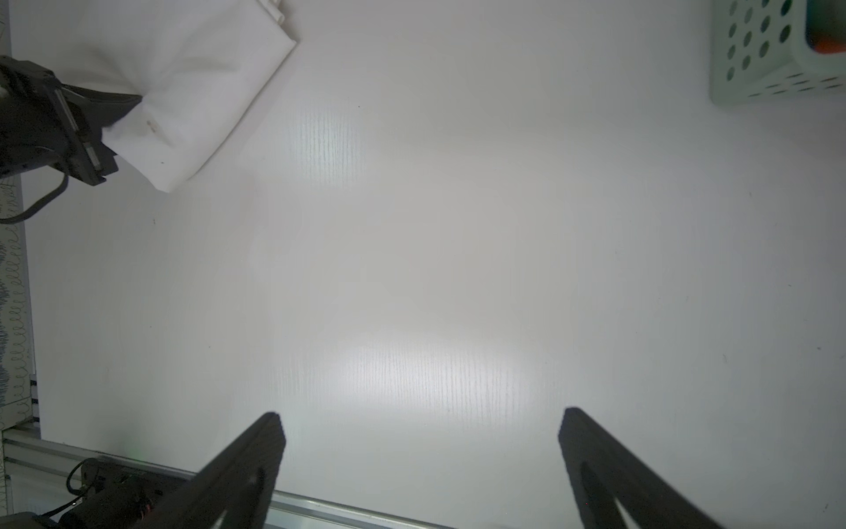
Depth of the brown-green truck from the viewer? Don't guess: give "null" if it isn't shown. null
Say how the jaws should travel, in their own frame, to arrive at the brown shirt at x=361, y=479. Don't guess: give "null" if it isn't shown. null
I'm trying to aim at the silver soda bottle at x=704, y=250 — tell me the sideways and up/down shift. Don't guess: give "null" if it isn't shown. null
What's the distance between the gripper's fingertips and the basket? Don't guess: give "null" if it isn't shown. Approximately 311 mm.
